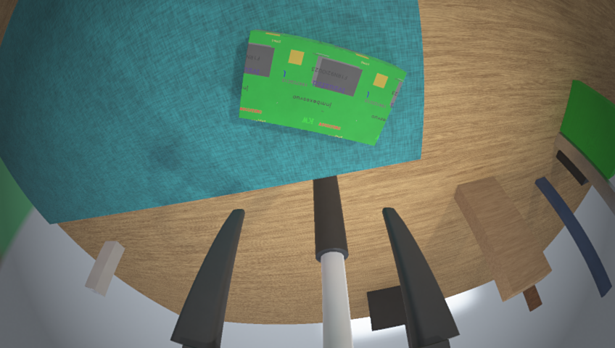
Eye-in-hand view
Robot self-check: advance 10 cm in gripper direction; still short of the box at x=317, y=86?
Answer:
Yes
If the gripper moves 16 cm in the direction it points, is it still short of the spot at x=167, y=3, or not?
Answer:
Yes
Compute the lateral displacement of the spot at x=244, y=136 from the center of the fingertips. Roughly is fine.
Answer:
Left: 11 cm
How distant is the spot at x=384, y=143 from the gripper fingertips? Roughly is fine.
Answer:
About 27 cm
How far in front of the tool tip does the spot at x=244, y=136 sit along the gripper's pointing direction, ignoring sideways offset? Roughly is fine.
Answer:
About 22 cm
